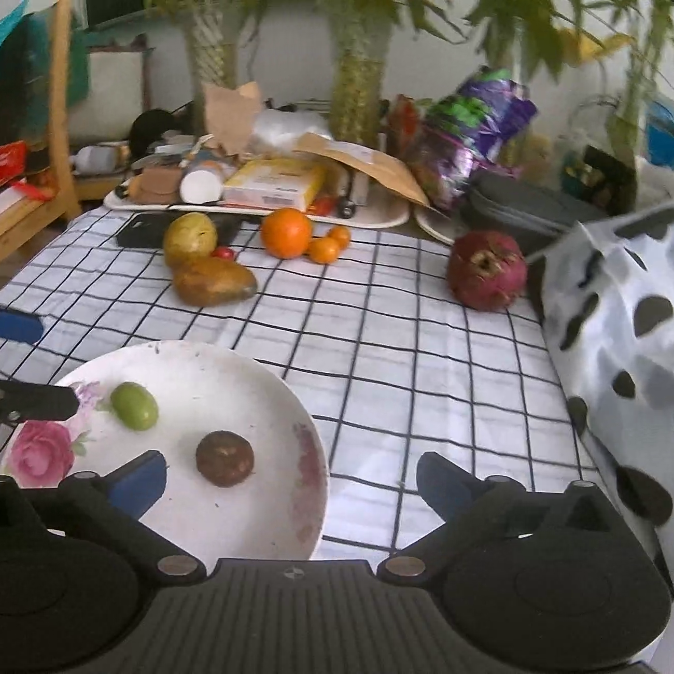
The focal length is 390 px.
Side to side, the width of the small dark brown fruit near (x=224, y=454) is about 33 millimeters.
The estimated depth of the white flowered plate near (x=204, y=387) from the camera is 258 millimeters.
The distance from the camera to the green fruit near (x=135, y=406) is 230 millimeters.
